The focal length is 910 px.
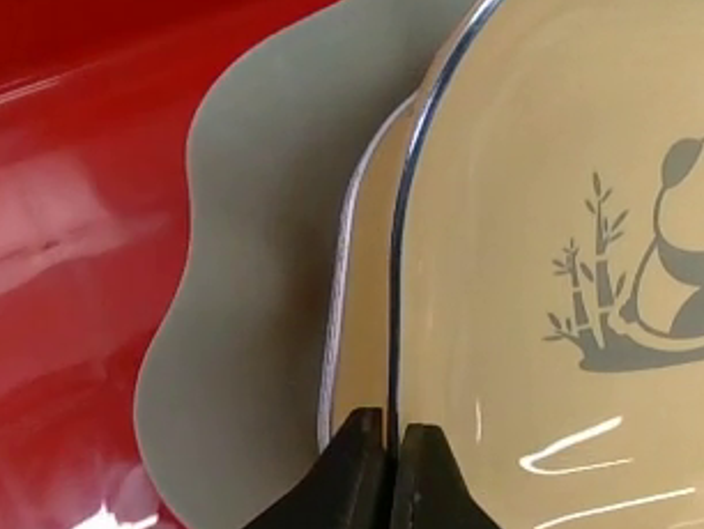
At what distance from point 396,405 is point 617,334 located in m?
0.059

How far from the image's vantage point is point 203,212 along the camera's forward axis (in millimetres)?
206

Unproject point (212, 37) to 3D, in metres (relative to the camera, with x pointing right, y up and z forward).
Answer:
(-0.040, 0.066, 0.274)

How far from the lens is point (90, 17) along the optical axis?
0.807 feet

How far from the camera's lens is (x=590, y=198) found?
0.535ft

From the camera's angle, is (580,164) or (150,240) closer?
(580,164)

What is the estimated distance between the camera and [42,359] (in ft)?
0.840

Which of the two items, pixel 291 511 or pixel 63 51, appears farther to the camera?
pixel 63 51

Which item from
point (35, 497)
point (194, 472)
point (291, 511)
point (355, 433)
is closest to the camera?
point (291, 511)

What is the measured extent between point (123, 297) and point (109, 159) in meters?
0.039

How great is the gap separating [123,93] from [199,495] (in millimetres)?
126

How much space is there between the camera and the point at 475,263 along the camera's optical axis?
161mm

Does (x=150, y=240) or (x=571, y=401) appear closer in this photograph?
(x=571, y=401)

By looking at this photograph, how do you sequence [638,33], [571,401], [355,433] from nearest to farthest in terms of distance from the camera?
1. [355,433]
2. [638,33]
3. [571,401]

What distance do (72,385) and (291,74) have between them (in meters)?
0.108

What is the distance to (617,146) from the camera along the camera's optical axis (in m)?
0.160

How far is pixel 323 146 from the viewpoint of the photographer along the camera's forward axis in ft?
0.735

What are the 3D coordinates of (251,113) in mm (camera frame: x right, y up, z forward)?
(-22, 34, 213)

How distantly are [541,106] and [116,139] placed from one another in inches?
5.92

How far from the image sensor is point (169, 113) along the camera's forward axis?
0.888 feet

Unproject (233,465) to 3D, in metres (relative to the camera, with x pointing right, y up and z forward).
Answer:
(-0.026, -0.045, 0.204)

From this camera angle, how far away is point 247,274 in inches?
8.37
